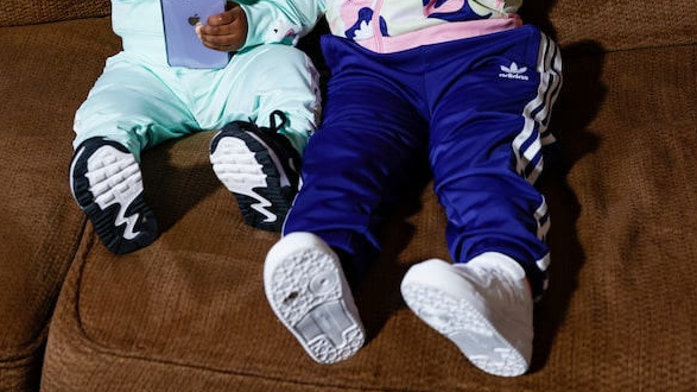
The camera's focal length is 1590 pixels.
**Can you measure the smartphone seen at [189, 19] to the white sneaker seen at [476, 309]?**
0.56 metres

**Is the smartphone seen at [189, 19] or is the white sneaker seen at [476, 309] the farther one from the camera?**
the smartphone

**Camera distance of the black and white sneaker seen at [258, 170]?**
1.70 metres

